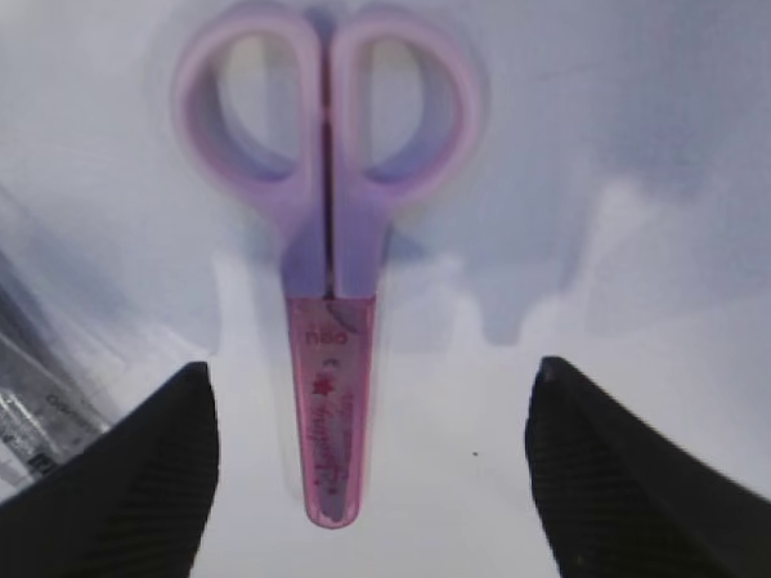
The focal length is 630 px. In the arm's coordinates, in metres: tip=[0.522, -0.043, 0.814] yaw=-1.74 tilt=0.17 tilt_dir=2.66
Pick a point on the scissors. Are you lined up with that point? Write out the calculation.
Scissors: at (330, 295)
Going straight down, the gripper lands at: (370, 333)
Offset right in the image ≈ -0.008 m
Offset up in the image ≈ 0.010 m
Image right, in the arm's axes = (cos(yaw), sin(yaw)) = (cos(-1.74), sin(-1.74)) = (-0.168, -0.986)
Image up, in the arm's axes = (-sin(yaw), cos(yaw)) = (0.986, -0.168)
Move = offset right × image right + offset up × image up = -0.008 × (-0.168, -0.986) + 0.010 × (0.986, -0.168) = (0.011, 0.006) m
Goal = tip + move = (0.522, -0.043) + (0.011, 0.006) = (0.533, -0.037) m
Length of the move = √(0.011² + 0.006²) = 0.013 m
Lined up (within 0.02 m)? 0.013 < 0.02, so yes
